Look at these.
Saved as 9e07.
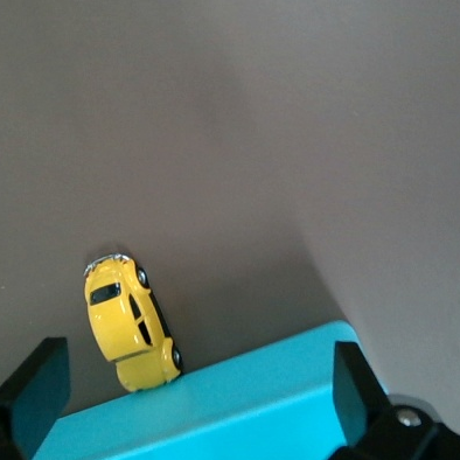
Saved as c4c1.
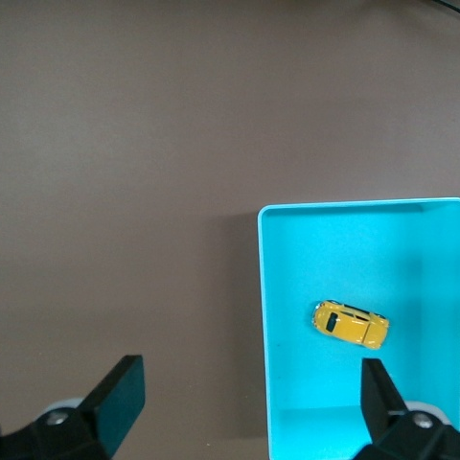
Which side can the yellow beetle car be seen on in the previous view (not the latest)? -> Left.
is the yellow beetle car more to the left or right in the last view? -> Right.
